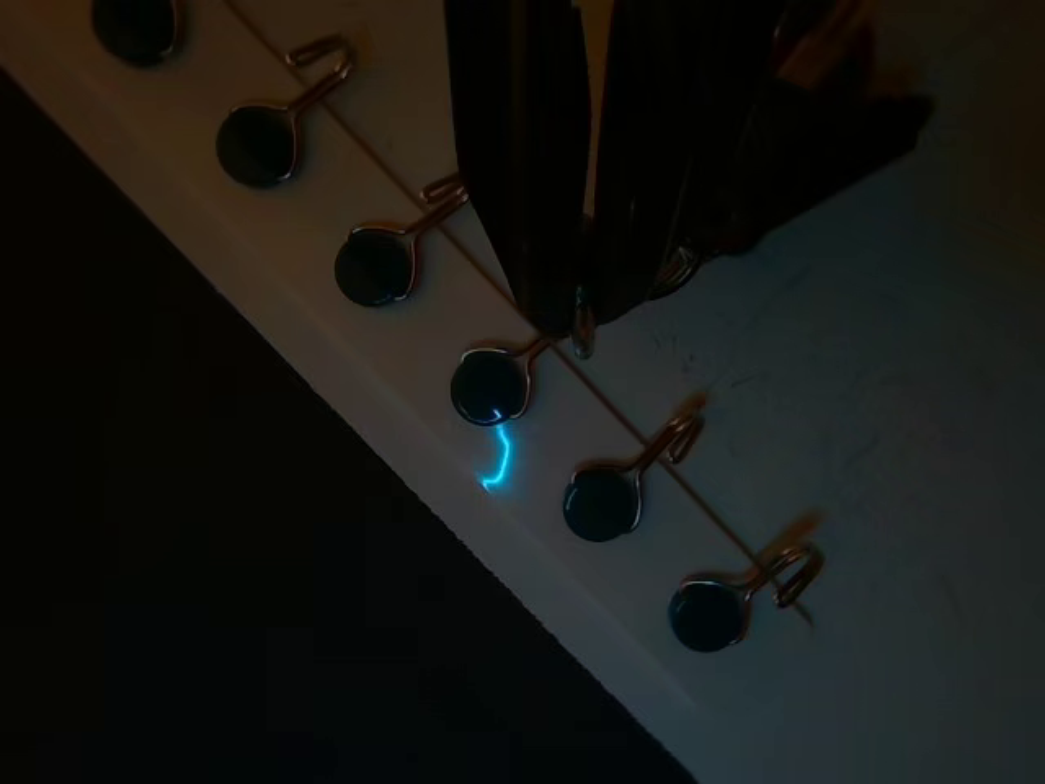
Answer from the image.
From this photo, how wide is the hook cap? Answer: 2.0 cm.
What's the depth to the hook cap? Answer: 17.4 cm.
